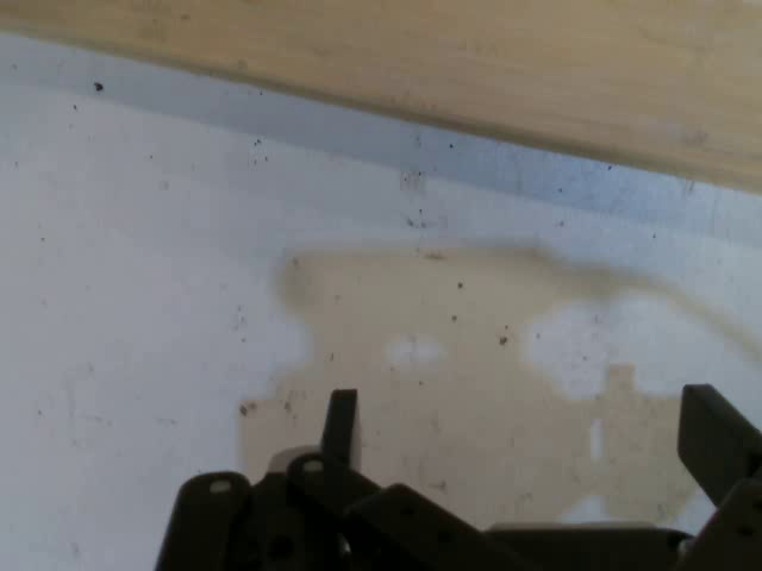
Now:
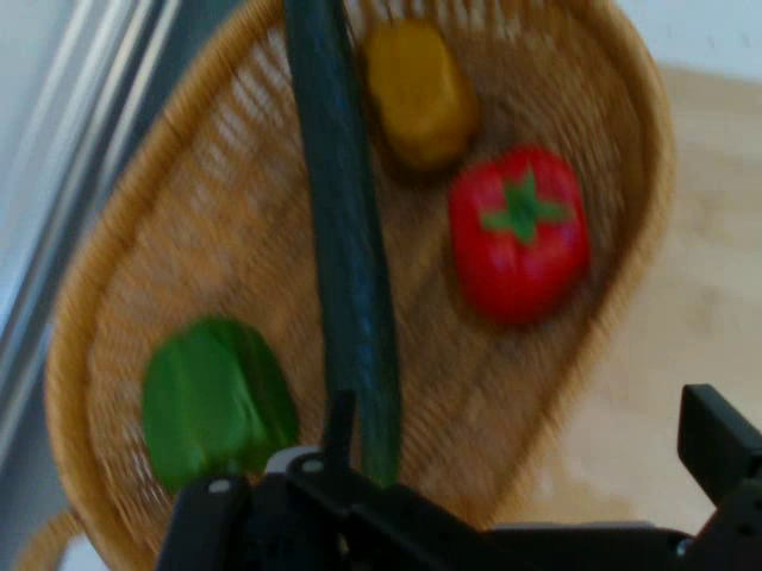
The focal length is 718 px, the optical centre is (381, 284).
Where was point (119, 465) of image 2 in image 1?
out of view
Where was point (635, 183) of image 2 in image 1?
out of view
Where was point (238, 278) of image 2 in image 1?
out of view
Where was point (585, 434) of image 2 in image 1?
out of view
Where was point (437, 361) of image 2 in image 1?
out of view
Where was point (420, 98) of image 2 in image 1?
out of view
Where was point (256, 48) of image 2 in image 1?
out of view
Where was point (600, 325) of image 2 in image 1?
out of view
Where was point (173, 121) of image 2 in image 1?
out of view
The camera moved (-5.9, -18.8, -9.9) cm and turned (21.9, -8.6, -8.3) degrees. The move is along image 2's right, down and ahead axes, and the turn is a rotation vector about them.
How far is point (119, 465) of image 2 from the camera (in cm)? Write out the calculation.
Match in image 1: out of view, so can't triangulate
Estimated depth: about 39.8 cm
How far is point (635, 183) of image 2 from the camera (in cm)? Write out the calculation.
Match in image 1: out of view, so can't triangulate
Estimated depth: about 34.6 cm
